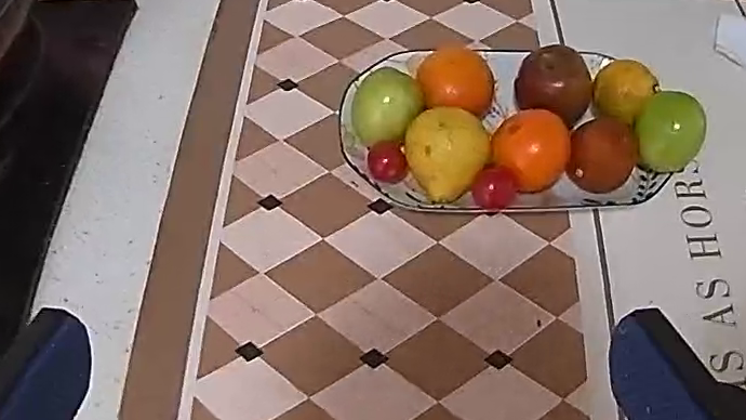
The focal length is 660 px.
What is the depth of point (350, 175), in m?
0.52
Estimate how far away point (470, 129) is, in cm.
45.9
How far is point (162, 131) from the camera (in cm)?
54.9
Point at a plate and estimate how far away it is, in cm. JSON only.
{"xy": [649, 185], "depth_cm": 47.2}
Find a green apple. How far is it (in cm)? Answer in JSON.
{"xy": [384, 104], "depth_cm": 48.4}
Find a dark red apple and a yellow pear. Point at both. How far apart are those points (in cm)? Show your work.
Dark red apple: pixel (551, 82), depth ≈ 49.1 cm
Yellow pear: pixel (443, 153), depth ≈ 45.2 cm
Gap in the image plane ≈ 10.4 cm
Depth gap = 49.1 − 45.2 = 3.9 cm
Distance = √(gap in the image plane² + depth gap²) = √(10.4² + 3.9²) = 11.1 cm
